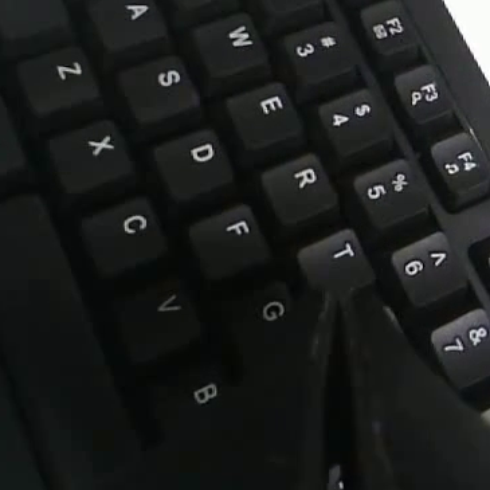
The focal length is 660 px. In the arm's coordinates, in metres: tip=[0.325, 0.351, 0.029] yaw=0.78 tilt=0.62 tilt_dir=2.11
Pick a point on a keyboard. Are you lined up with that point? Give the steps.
Keyboard: at (192, 108)
Where the gripper would land if lowered vertically: (319, 370)
Gap right in the picture ≈ -0.030 m
Gap up in the picture ≈ 0.056 m
Picture right, in the arm's axes = (cos(yaw), sin(yaw)) = (cos(0.78), sin(0.78)) = (0.711, 0.703)
Picture up, in the arm's axes = (-sin(yaw), cos(yaw)) = (-0.703, 0.711)
Move = gap right × picture right + gap up × picture up = -0.030 × (0.711, 0.703) + 0.056 × (-0.703, 0.711) = (-0.061, 0.019) m
Goal = tip + move = (0.325, 0.351) + (-0.061, 0.019) = (0.264, 0.370) m
Distance to move = √((-0.061)² + 0.019²) = 0.064 m
Lined up (within 0.02 m)? 0.064 ≥ 0.02, so no
